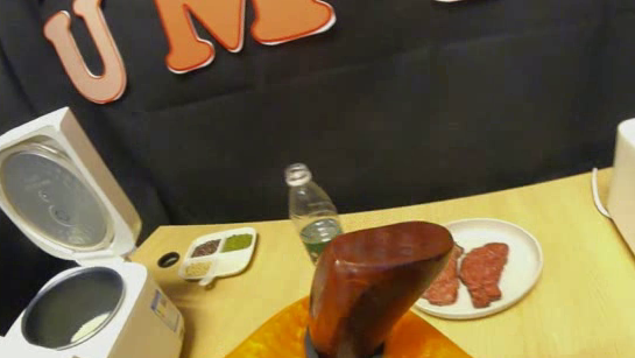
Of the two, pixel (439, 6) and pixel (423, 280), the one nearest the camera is pixel (423, 280).
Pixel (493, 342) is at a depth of 36.5 centimeters.
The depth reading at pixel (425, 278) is 8.3 centimeters.
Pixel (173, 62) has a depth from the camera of 70.1 centimeters.
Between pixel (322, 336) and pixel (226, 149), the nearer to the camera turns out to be pixel (322, 336).
